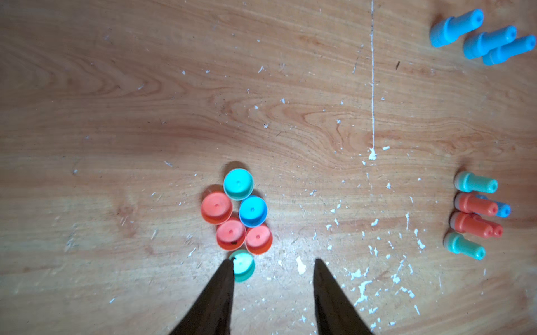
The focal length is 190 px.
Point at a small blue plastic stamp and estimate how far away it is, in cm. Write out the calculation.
Pixel: (452, 27)
Edges: (451, 16), (460, 35)
Apparent size = √((460 - 451)² + (35 - 16)²) = 21 px
Real size ≈ 2.2 cm
Distance from the camera = focal length × real size / apparent size = 190 × 2.2 / 21 = 19.9 cm
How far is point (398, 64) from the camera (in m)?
0.21
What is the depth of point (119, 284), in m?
0.15
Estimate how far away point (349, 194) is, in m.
0.21
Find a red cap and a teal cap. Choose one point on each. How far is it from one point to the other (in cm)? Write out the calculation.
Red cap: at (258, 235), depth ≈ 17.9 cm
Teal cap: at (239, 179), depth ≈ 17.0 cm
Difference across the image ≈ 5.3 cm
Depth difference = 17.9 - 17.0 = 0.9 cm
Total distance = √(difference across the image² + depth difference²) = √(5.3² + 0.9²) = 5.4 cm
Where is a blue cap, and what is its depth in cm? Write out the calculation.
Pixel: (252, 211)
Edges: (253, 195), (253, 227)
Apparent size = 227 - 195 = 32 px
Real size ≈ 2.8 cm
Distance from the camera = focal length × real size / apparent size = 190 × 2.8 / 32 = 16.6 cm
